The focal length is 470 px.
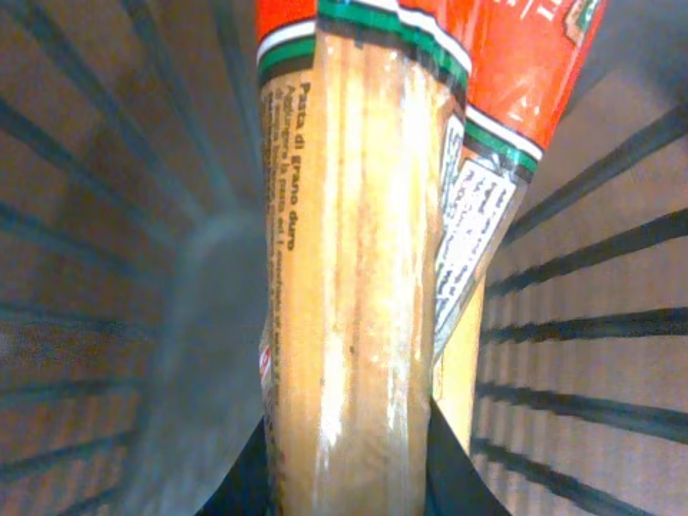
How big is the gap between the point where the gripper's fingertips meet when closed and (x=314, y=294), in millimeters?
37

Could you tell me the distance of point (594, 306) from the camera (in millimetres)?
204

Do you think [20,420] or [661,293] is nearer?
[661,293]

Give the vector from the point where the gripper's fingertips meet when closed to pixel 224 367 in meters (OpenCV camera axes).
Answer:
(-0.090, 0.047, 0.250)

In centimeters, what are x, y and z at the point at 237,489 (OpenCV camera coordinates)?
(-1.5, 3.2, 6.4)

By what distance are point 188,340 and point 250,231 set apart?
0.306 feet

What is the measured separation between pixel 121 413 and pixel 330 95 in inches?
11.94

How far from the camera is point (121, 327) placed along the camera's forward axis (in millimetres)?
297

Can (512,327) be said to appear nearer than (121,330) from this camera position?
Yes

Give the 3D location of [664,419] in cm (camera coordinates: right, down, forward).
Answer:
(11.4, 5.7, 16.1)

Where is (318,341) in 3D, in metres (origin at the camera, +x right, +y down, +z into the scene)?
(-0.004, 0.013, 0.071)

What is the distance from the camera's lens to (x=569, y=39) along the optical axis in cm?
10.4

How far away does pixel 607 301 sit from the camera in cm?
19.7

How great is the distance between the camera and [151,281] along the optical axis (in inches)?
12.73

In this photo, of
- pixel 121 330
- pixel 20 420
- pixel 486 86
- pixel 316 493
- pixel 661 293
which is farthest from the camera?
pixel 121 330

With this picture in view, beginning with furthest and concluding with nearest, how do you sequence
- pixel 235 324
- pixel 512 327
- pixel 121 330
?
pixel 235 324 > pixel 121 330 > pixel 512 327

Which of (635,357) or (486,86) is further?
(635,357)

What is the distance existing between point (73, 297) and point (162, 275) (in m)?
0.085

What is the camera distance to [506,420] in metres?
0.258

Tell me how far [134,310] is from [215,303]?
6.1 centimetres

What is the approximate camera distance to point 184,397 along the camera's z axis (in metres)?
0.341

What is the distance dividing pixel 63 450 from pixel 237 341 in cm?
12.7

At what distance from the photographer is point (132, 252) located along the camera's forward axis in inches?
11.64

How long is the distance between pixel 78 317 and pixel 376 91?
0.806 ft

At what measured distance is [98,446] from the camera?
0.937 ft

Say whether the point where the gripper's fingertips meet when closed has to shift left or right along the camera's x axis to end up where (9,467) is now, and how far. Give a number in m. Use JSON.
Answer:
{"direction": "left", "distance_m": 0.156}

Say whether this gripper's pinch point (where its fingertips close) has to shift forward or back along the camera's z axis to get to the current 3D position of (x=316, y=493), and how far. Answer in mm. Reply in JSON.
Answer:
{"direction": "back", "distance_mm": 27}
